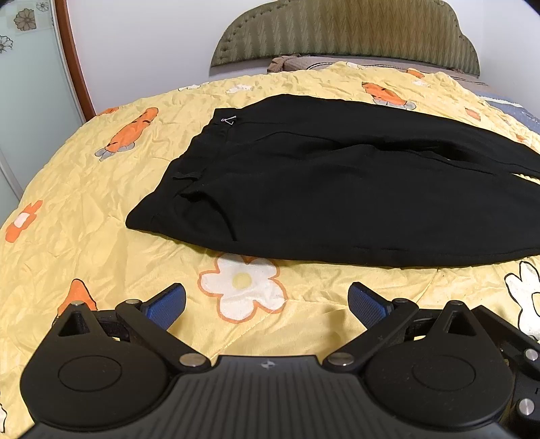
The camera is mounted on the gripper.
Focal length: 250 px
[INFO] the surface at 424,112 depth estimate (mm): 425
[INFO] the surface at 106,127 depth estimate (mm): 500
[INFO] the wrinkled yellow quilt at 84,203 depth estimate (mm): 285
